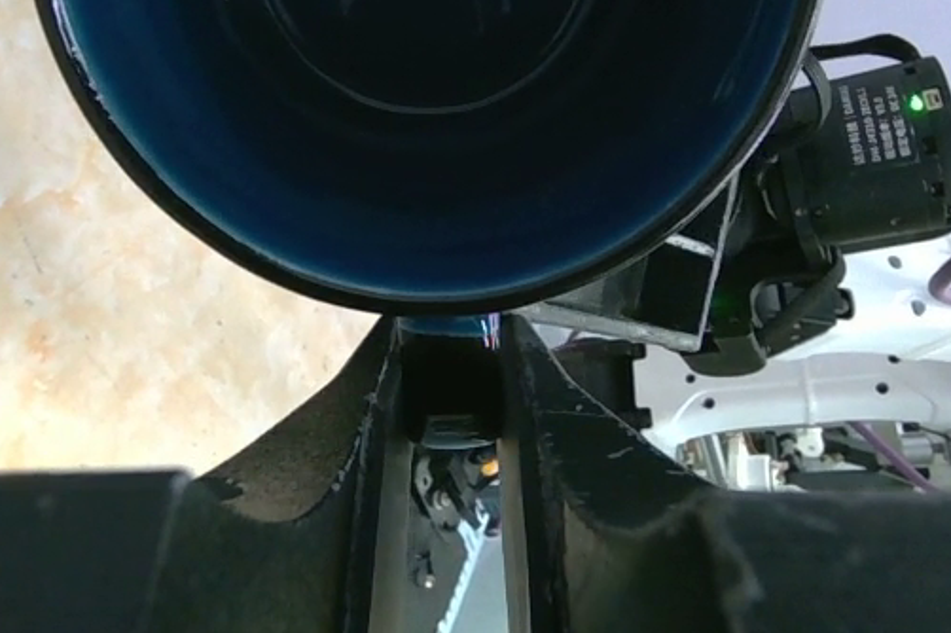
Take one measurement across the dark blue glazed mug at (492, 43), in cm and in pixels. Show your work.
Physical span ≈ 9.6 cm
Edges: (52, 43), (806, 43)
Apparent span = 806 - 52 = 754 px
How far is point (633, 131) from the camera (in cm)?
12.7
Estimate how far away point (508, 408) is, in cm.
11.6
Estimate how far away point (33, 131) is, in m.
0.34
